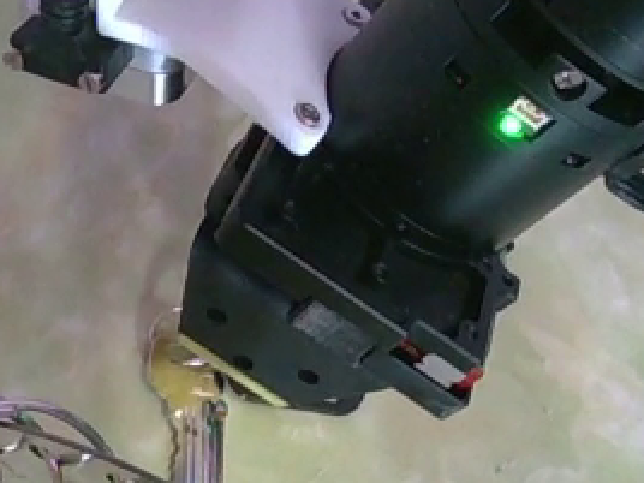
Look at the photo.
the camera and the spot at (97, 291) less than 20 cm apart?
no
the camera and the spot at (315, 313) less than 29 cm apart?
yes
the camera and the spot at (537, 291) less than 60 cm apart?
yes
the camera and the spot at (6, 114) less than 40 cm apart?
yes
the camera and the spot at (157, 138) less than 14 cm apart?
no
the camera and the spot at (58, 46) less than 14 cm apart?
no
